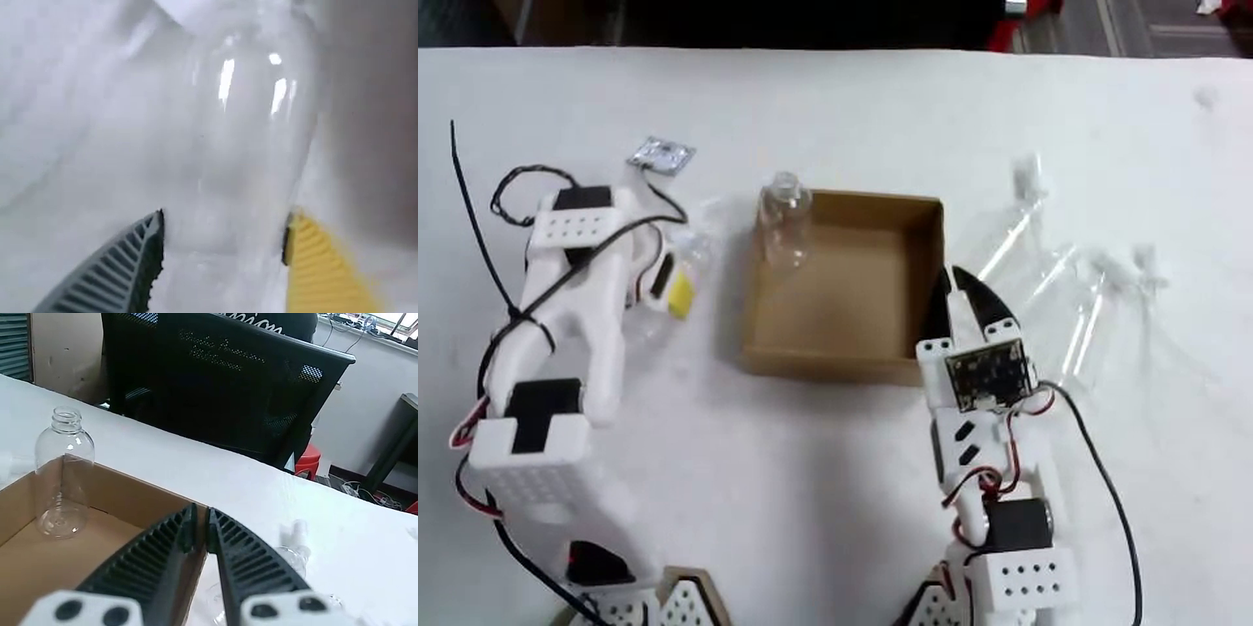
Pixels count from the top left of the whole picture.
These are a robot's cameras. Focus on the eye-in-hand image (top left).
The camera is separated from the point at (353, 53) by 12.8cm.
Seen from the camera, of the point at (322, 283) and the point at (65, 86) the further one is the point at (65, 86).
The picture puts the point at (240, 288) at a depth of 16.0cm.
